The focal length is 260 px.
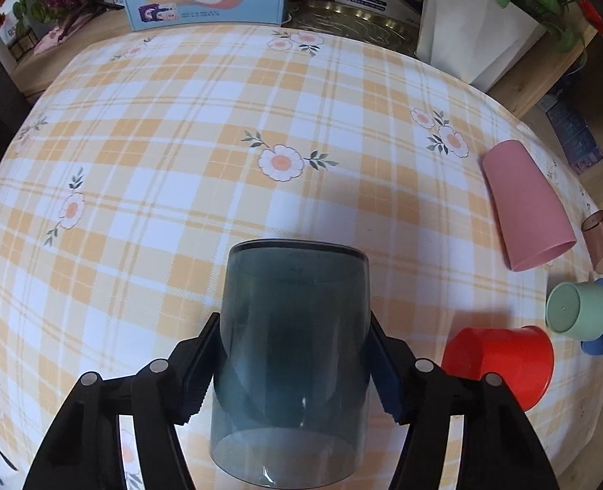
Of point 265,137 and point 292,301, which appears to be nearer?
point 292,301

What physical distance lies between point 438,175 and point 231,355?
20.1 centimetres

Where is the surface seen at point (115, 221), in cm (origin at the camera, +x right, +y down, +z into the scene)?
(-12.5, -1.6, 14.0)

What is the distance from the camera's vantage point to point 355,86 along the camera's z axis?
0.682 feet

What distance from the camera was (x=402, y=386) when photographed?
6.8 cm

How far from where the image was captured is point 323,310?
0.085m

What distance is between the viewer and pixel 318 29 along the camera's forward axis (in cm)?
28.2

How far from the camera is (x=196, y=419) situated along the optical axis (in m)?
0.114

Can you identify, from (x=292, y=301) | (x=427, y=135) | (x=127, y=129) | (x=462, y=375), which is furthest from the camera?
(x=427, y=135)

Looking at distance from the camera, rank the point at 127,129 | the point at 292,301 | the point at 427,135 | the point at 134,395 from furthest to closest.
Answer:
the point at 427,135 > the point at 127,129 > the point at 292,301 > the point at 134,395

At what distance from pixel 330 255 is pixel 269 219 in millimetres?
74

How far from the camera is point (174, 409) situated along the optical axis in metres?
0.059

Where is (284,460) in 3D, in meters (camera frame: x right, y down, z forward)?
(-0.005, 0.072, 0.064)

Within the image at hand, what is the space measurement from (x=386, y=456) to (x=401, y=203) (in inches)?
6.97

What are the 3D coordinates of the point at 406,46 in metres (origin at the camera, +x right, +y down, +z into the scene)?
(0.177, -0.326, 0.304)

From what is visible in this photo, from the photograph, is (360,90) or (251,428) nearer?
(251,428)

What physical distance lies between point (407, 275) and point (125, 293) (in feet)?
0.588

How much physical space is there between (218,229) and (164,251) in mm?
37

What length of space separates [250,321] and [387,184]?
0.461 feet

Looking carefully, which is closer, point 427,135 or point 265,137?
point 265,137

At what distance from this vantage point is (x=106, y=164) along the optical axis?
15.1cm

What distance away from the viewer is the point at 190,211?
150 millimetres

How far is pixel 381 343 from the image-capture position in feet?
0.294
